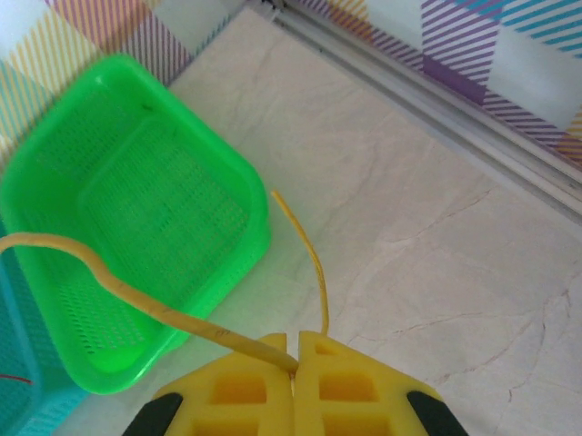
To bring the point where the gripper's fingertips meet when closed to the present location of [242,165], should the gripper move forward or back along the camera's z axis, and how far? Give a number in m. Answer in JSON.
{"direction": "forward", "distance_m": 0.239}

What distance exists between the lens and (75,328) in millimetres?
368

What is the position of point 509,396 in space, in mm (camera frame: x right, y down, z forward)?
(181, 144, 287)

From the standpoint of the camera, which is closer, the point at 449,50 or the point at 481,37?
the point at 481,37

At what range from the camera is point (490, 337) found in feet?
0.994

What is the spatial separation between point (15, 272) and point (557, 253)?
56.1 centimetres

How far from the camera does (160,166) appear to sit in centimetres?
50.1

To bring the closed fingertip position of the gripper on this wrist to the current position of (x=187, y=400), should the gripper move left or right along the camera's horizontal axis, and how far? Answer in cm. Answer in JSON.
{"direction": "left", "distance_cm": 1.9}

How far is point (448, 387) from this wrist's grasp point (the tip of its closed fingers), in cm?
27.5

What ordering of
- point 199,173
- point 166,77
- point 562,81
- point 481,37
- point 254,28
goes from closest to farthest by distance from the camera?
1. point 562,81
2. point 481,37
3. point 199,173
4. point 254,28
5. point 166,77

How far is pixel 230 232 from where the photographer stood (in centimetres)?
42.6

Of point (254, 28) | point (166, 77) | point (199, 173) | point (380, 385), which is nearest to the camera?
point (380, 385)

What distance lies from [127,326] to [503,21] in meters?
0.485

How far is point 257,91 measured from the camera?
0.481 m

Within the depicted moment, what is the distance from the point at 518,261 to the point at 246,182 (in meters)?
0.251

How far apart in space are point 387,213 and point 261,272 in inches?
5.98

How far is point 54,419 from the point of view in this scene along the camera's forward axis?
1.319 ft

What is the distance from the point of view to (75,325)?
1.217 ft

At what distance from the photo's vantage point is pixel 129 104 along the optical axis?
0.513 metres

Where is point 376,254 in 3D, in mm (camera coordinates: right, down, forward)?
(91, 36, 359)

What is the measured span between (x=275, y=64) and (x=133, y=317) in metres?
0.376

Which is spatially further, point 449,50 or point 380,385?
point 449,50

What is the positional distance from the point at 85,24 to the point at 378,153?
1.339 feet

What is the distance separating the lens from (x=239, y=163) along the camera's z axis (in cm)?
33.3

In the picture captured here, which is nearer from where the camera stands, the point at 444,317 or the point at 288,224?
the point at 444,317

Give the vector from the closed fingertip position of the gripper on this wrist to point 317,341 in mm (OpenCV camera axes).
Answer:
(6, -6, -8)

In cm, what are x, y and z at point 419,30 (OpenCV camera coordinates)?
(14.7, -20.9, 39.2)
